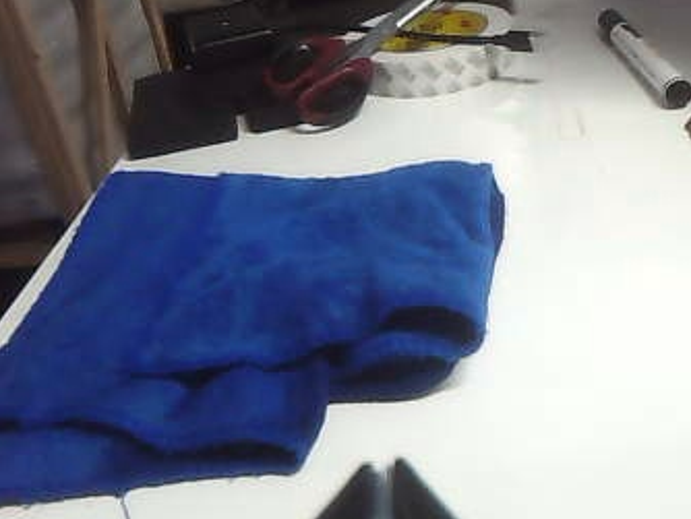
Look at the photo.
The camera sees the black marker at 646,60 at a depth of 23 inches.
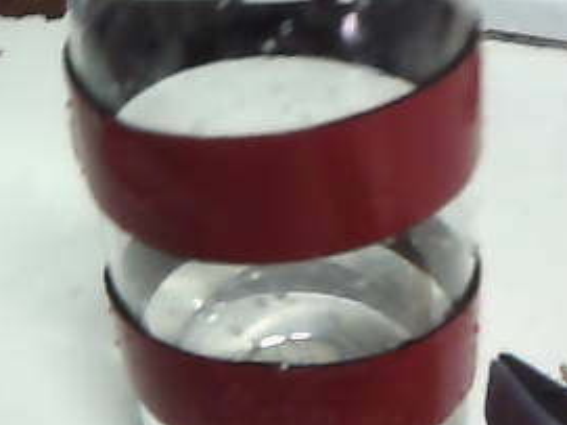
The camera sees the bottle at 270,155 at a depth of 5 inches.
